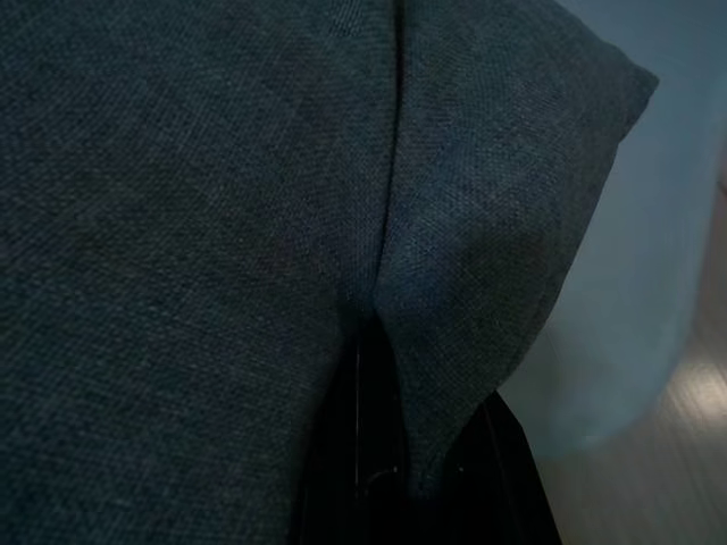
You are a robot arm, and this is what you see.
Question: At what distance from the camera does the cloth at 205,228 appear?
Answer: 0.066 m

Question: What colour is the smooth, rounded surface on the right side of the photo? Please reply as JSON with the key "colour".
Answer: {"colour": "pale blue-grey"}

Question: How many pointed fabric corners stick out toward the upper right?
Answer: Just one

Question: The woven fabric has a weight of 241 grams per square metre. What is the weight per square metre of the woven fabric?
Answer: The woven fabric weighs 241 grams per square metre.

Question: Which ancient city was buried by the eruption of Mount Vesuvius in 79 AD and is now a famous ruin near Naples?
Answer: The city was Pompeii.

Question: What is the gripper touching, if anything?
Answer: The black gripper at the bottom appears to be touching dark woven fabric.

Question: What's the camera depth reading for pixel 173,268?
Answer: 0.064 m

